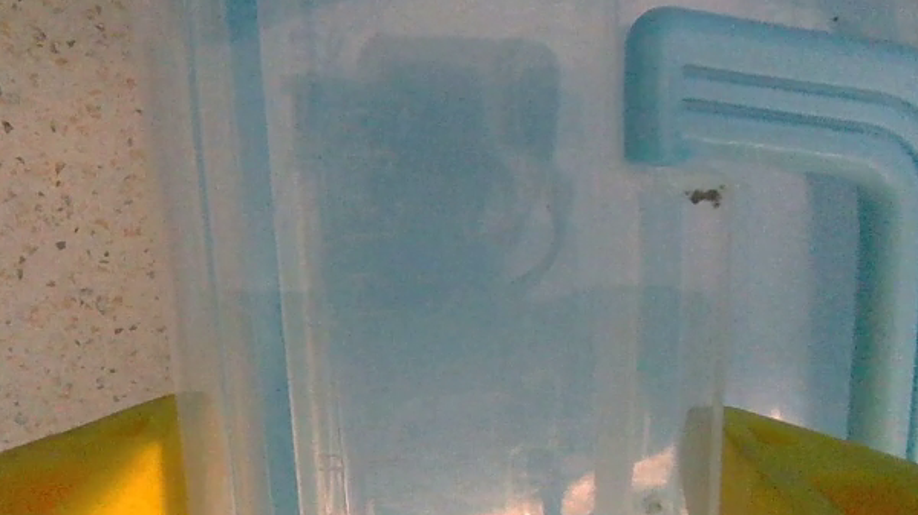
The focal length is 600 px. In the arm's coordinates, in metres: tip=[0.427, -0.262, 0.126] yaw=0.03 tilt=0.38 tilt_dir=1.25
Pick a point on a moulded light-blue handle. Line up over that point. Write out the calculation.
Moulded light-blue handle: pixel (808, 113)
Spot straight below the gripper: (407, 283)
Error right in the image ~ 0.142 m
Error up in the image ~ 0.058 m
Image right, in the arm's axes = (cos(yaw), sin(yaw)) = (cos(0.03), sin(0.03)) = (1.000, 0.030)
Image up, in the arm's axes = (-sin(yaw), cos(yaw)) = (-0.030, 1.000)
Move = error right * image right + error up * image up = 0.142 * (1.000, 0.030) + 0.058 * (-0.030, 1.000) = (0.140, 0.062) m
Target = tip + move = (0.427, -0.262) + (0.140, 0.062) = (0.567, -0.200) m
Length of the move = sqrt(0.140**2 + 0.062**2) = 0.153 m
Lined up to begin with (within 0.02 m)? 0.153 >= 0.02, so no
